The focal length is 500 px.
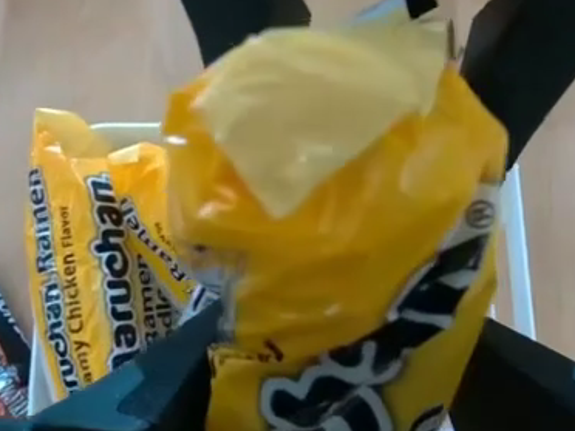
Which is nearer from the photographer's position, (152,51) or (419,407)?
(419,407)

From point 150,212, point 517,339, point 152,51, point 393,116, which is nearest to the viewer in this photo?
point 393,116

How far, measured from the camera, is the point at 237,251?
0.060m

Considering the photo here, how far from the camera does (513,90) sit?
0.307ft

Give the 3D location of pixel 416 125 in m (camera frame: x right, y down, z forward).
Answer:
(0.016, -0.011, 0.061)

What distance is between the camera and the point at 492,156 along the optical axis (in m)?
0.065

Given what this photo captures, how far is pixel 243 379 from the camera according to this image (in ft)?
0.224

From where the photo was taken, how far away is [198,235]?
2.40 inches

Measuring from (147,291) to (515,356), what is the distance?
13.9 centimetres

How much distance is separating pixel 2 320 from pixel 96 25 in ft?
0.594

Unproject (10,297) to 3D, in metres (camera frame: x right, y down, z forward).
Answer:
(-0.154, 0.045, 0.274)

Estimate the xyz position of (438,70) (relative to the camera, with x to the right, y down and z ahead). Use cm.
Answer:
(2.0, -1.9, 6.6)

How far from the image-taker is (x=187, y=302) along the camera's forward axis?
0.177 meters

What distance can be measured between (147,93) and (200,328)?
0.789ft

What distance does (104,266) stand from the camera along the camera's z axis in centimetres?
17.6

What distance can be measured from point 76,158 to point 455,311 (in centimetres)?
15.6

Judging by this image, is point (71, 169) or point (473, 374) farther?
point (71, 169)

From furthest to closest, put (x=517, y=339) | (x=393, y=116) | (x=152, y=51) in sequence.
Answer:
(x=152, y=51) > (x=517, y=339) > (x=393, y=116)

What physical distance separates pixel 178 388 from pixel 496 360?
0.048 meters

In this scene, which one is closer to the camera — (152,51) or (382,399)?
(382,399)

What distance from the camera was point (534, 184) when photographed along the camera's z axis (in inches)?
11.22

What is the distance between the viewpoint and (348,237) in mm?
58

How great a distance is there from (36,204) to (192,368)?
135 mm
